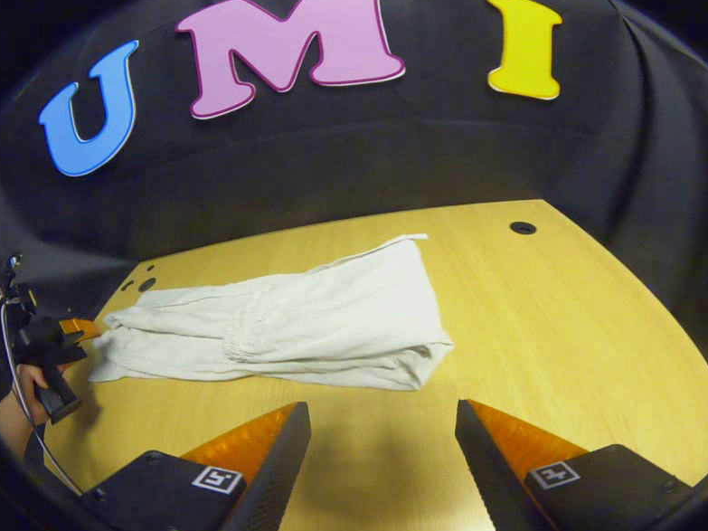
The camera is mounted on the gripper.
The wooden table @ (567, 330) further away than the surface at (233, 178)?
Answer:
No
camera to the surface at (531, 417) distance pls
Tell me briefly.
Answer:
Roughly 212 mm from the viewpoint.
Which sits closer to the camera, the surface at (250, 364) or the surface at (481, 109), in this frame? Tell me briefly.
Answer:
The surface at (250, 364) sits closer.
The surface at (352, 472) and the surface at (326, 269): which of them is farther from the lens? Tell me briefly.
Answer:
That would be the surface at (326, 269).
